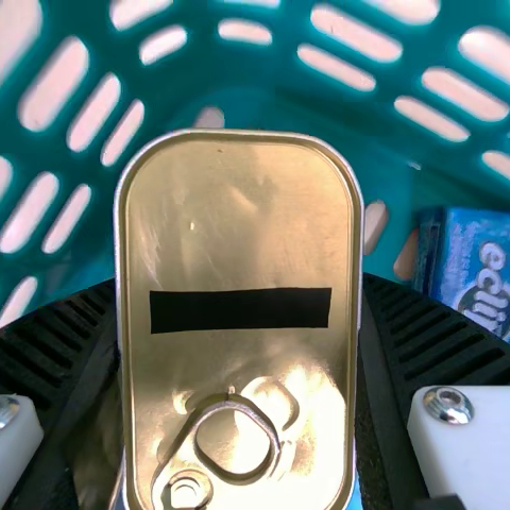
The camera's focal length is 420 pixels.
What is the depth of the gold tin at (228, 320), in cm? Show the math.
Real size ≈ 5.7 cm
Edge pixels: (119, 320), (358, 320)
Apparent size = 358 - 119 = 239 px
Distance from the camera = focal length * real size / apparent size = 420 * 5.7 / 239 = 10.0 cm
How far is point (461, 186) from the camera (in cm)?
15.3
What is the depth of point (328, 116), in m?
0.150
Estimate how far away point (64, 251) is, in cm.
12.7
